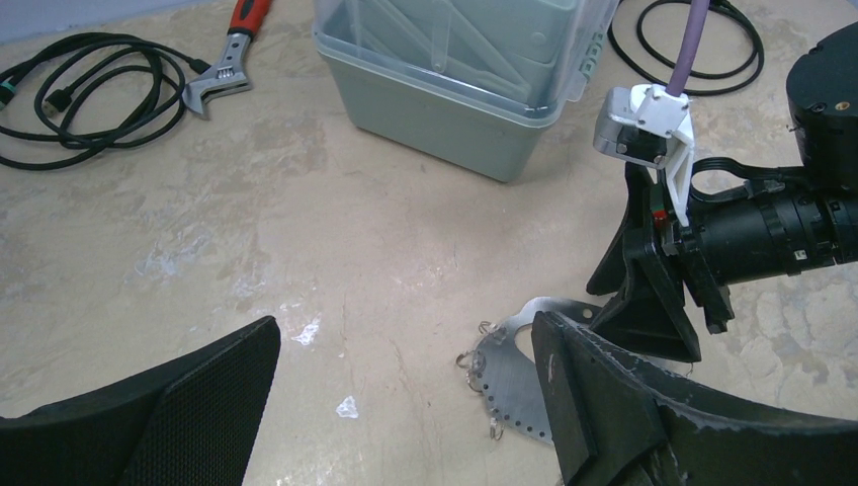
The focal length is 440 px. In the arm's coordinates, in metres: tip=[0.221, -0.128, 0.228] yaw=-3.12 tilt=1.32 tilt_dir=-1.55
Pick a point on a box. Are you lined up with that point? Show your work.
Box: at (459, 71)
Spot straight below the gripper: (422, 404)
Offset right in the image ≈ 0.028 m
Offset up in the image ≈ 0.216 m
Image right, in the arm's axes = (cos(yaw), sin(yaw)) = (cos(-3.12), sin(-3.12)) = (-1.000, -0.022)
Image up, in the arm's axes = (-sin(yaw), cos(yaw)) = (0.022, -1.000)
Move = offset right × image right + offset up × image up = 0.028 × (-1.000, -0.022) + 0.216 × (0.022, -1.000) = (-0.023, -0.217) m
New position = tip + move = (0.221, -0.128) + (-0.023, -0.217) = (0.198, -0.345) m
Distance to move = √((-0.023)² + (-0.217)²) = 0.218 m
Lined up (within 0.02 m)? 0.218 ≥ 0.02, so no
